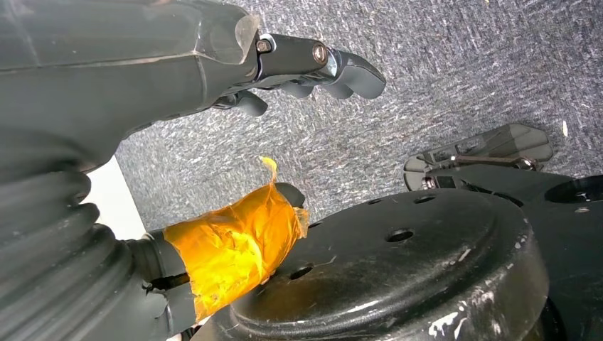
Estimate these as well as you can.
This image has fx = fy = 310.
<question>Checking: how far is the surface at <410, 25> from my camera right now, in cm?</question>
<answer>53.8 centimeters.</answer>
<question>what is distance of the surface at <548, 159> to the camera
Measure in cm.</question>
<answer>48.3 centimeters.</answer>
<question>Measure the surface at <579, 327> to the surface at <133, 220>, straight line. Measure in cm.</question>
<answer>120.4 centimeters.</answer>
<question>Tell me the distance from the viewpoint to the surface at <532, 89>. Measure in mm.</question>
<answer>477 millimeters.</answer>
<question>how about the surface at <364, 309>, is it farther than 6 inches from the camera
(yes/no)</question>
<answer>No.</answer>
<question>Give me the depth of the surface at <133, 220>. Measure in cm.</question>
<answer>107.3 centimeters.</answer>
